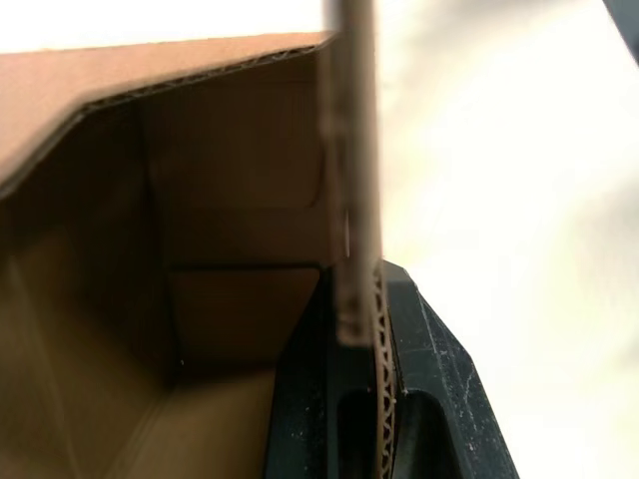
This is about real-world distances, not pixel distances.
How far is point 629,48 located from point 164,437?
1.162 ft

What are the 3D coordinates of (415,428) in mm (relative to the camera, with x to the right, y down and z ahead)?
(15, 29, 60)

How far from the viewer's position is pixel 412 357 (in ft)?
0.20

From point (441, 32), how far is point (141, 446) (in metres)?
0.31

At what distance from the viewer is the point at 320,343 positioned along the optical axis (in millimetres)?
67

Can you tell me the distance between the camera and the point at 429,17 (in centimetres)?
28.9

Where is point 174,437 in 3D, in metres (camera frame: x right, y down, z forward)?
(-0.040, 0.055, 0.106)

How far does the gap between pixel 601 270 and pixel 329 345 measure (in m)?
0.22

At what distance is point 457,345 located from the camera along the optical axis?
6.5cm

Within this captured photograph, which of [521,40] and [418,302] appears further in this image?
[521,40]

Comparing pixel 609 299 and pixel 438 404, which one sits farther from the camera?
pixel 609 299

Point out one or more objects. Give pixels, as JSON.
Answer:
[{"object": "box", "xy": [201, 200]}, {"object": "corrugated wall", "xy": [354, 200]}]

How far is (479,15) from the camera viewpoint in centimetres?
28.5

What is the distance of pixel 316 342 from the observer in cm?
6.7

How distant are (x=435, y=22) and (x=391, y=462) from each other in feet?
1.02

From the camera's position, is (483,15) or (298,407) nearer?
(298,407)

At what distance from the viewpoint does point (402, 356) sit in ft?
0.20

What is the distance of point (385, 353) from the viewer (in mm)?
63
